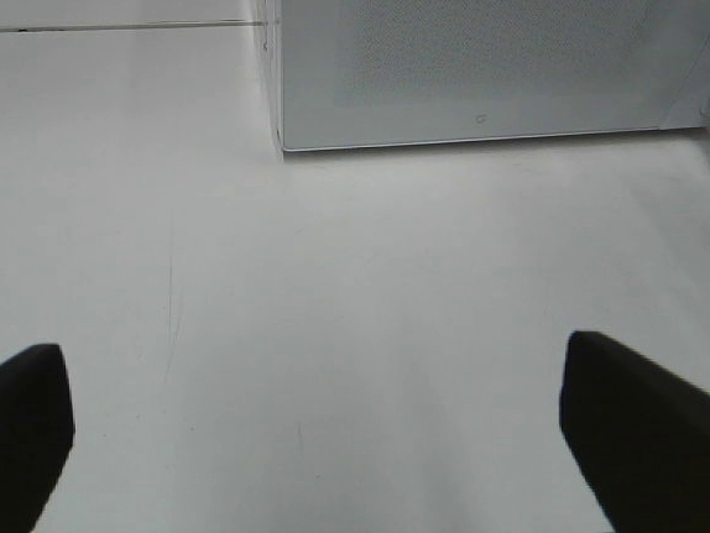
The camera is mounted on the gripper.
1. Gripper needs to face the microwave near column 397, row 41. What's the shift across and up/down? Report lengths in cm. Use signs: + is left and up.
-6.9, 2.8
2. Report the depth value at the microwave near column 397, row 41. Report lengths in cm.
45.3
